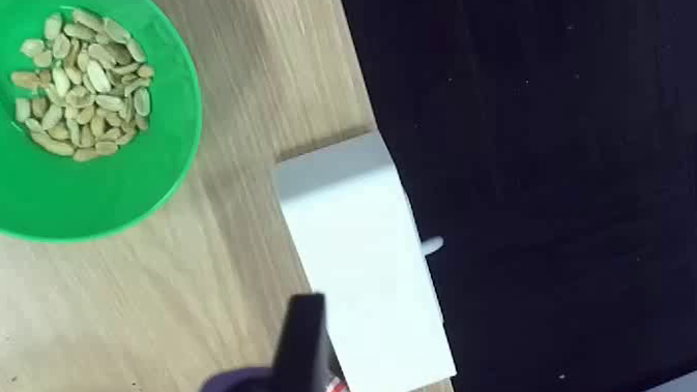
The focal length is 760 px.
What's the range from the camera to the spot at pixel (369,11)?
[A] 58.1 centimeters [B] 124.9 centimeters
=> B
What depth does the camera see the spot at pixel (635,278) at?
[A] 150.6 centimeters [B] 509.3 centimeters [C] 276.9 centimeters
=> A
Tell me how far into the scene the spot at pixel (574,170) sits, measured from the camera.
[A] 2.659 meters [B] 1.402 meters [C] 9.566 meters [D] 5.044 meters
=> B
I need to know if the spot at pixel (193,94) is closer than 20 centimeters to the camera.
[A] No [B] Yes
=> A
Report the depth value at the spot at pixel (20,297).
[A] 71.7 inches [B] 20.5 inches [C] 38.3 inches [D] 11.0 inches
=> B
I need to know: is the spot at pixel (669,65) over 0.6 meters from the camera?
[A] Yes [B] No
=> A
